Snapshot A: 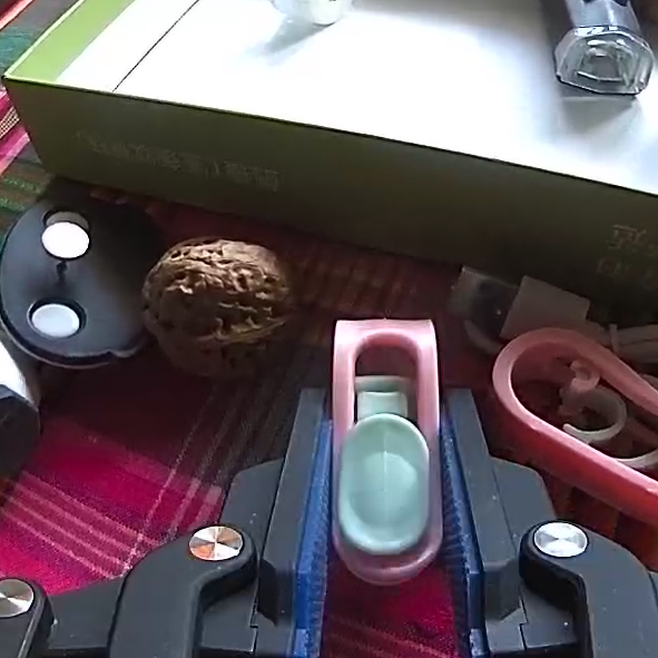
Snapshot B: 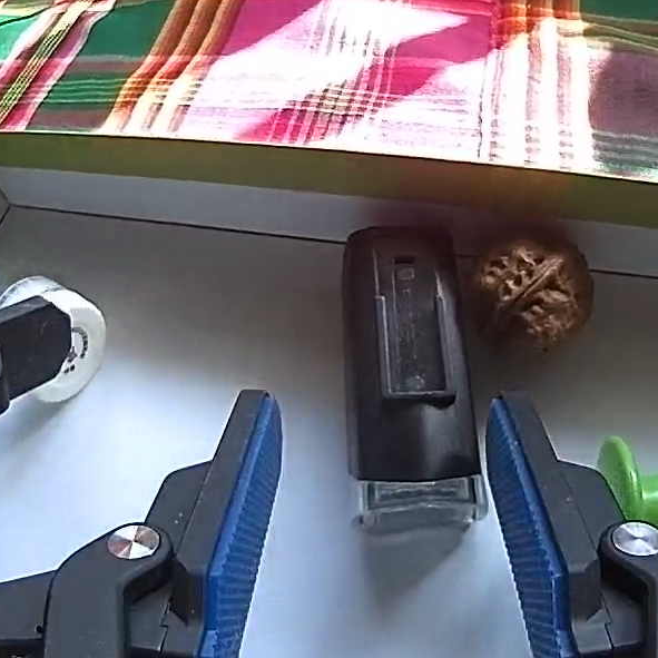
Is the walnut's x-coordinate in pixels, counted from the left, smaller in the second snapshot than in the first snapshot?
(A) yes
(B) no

B

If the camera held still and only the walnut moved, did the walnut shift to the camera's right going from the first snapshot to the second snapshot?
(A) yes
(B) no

A

